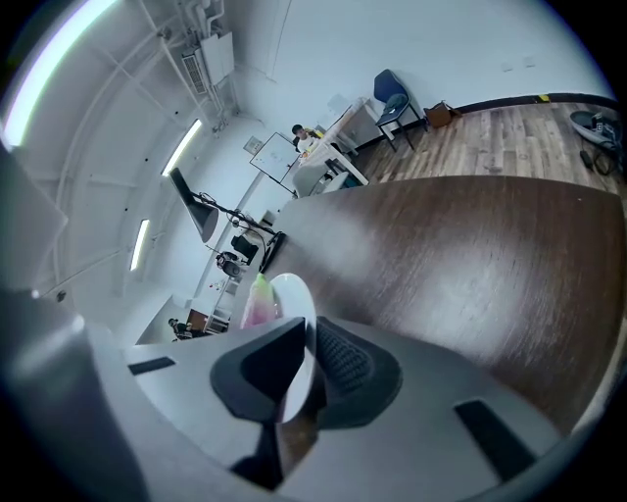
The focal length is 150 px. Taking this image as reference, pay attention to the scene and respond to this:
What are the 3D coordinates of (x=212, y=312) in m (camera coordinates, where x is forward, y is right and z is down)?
(3.819, -3.076, 1.961)

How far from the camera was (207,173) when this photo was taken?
9.995ft

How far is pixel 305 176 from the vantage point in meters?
1.530

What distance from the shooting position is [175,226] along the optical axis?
3110 mm

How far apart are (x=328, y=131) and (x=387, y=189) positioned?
196.1 centimetres

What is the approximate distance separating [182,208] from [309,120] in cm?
367.4

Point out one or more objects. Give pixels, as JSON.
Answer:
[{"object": "eggplant", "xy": [257, 303]}, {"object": "plate", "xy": [295, 305]}]

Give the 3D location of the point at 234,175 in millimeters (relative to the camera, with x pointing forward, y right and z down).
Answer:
(3288, -1981, -1855)

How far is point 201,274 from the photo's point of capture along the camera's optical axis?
3.649m

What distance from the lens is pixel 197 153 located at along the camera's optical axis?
273.1 cm

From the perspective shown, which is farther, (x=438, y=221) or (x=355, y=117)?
(x=355, y=117)

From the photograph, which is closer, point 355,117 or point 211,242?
point 355,117

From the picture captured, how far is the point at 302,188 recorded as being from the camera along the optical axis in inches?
61.24

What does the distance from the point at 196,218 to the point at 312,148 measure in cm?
181.2

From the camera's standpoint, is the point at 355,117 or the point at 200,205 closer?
the point at 200,205

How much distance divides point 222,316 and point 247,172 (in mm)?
4267

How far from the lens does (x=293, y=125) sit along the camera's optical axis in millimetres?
2644

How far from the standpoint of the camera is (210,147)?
9.488 feet
